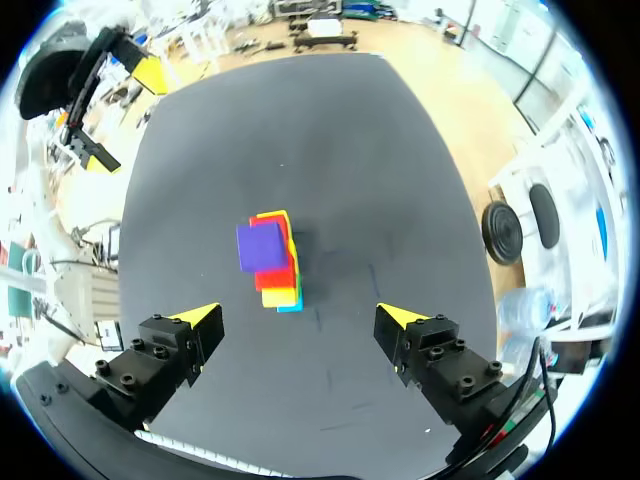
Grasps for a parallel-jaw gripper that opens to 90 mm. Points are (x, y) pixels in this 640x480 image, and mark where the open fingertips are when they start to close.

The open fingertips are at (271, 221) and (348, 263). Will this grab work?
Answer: No

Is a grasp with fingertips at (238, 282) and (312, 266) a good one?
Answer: Yes

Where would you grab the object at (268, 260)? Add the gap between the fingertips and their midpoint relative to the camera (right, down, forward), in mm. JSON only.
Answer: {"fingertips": [[238, 259], [304, 248]], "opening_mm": 62, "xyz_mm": [-32, 18, 186]}

